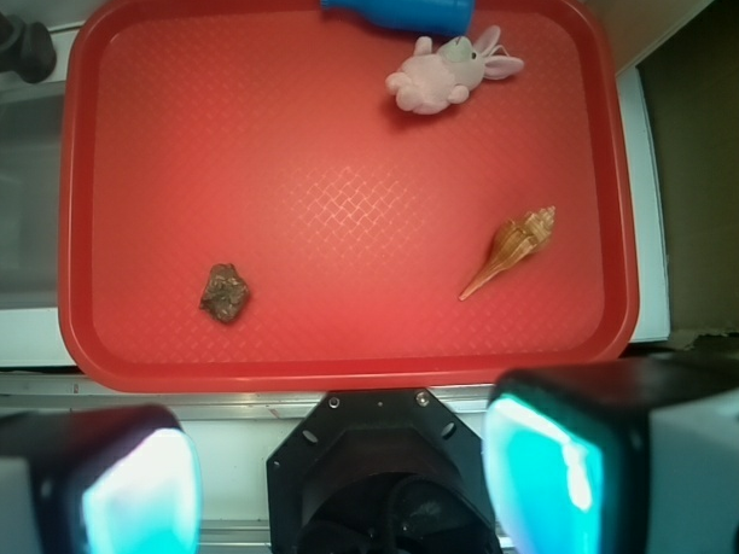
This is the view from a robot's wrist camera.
Would you say the spot at pixel 460,45 sits under 500 mm away from the camera? True or false? true
Point to a shell, then give the depth in mm. 515,249, 260 mm
Camera distance of the spot at pixel 323,423? In mm, please. A rough figure will do. ~255 mm
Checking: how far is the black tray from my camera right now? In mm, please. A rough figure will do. I can't answer that: there isn't a black tray in the photo.
What's the distance between the tray at 341,174 and the spot at pixel 324,46? In mm, please. A rough figure will do. ~100 mm
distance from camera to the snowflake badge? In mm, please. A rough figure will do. This image doesn't seem to have a snowflake badge in it.
